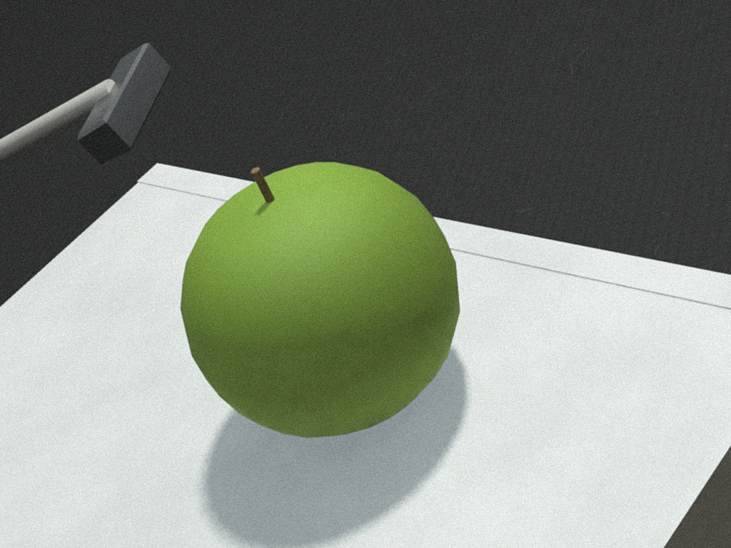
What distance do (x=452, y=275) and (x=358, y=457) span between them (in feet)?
0.193

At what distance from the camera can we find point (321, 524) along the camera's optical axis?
355 millimetres

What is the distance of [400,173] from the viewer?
114.8 centimetres

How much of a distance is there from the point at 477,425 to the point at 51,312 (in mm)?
198

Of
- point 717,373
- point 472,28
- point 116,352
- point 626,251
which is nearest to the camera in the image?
point 717,373

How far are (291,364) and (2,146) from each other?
556 mm

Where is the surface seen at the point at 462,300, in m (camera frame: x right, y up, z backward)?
(0.030, -0.008, -0.406)

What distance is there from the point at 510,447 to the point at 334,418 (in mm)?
48

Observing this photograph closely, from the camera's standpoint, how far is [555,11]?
1270 mm

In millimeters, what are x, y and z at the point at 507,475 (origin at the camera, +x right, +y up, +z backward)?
(38, -53, -343)

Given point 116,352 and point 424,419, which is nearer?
point 424,419

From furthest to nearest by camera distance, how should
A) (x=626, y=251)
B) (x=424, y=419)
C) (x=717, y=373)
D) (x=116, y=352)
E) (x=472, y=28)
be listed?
1. (x=472, y=28)
2. (x=626, y=251)
3. (x=116, y=352)
4. (x=424, y=419)
5. (x=717, y=373)

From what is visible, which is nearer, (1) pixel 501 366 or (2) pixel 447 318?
(2) pixel 447 318

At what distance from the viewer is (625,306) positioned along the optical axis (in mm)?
377

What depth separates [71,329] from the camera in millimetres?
475

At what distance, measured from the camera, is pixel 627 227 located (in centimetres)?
97.5

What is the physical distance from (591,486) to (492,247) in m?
0.111

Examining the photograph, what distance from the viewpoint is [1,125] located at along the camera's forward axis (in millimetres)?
1546

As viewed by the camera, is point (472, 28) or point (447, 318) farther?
point (472, 28)

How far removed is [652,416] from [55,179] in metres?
1.129

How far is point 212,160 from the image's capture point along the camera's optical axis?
129.1 centimetres

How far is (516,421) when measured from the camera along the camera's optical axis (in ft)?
1.173

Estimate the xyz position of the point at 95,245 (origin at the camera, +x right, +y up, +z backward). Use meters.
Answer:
(-0.107, 0.011, -0.517)
